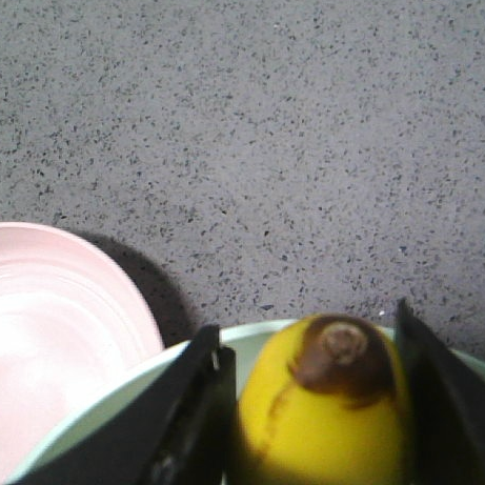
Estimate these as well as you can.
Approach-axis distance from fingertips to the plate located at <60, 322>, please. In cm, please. 12.3 cm
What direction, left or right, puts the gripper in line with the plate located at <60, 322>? left
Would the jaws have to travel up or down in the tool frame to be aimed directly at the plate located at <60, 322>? down
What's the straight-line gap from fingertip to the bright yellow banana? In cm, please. 3.6 cm
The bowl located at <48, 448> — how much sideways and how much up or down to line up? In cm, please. left by 7.3 cm / down by 3.8 cm
